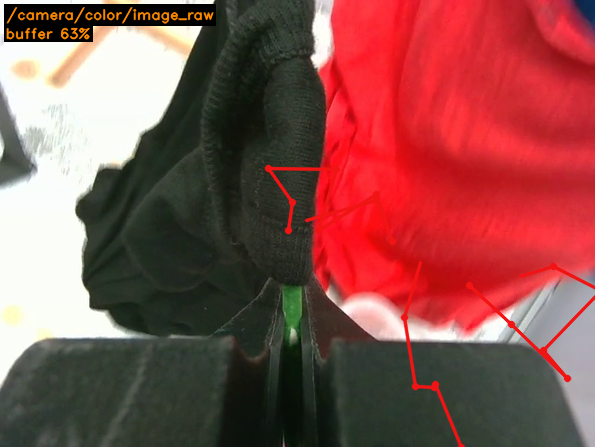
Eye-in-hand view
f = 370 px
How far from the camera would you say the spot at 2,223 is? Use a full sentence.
The z-distance from the camera to the spot at 2,223 is 44.3 cm.
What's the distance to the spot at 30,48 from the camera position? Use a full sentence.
The spot at 30,48 sits 49.6 cm from the camera.
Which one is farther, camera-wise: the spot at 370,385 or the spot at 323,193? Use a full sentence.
Seen from the camera, of the spot at 370,385 and the spot at 323,193 the further one is the spot at 323,193.
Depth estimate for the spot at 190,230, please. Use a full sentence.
The scene depth at the spot at 190,230 is 13.1 cm.
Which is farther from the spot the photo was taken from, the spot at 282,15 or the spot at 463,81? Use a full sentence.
Between the spot at 282,15 and the spot at 463,81, the greater distance from the camera belongs to the spot at 463,81.
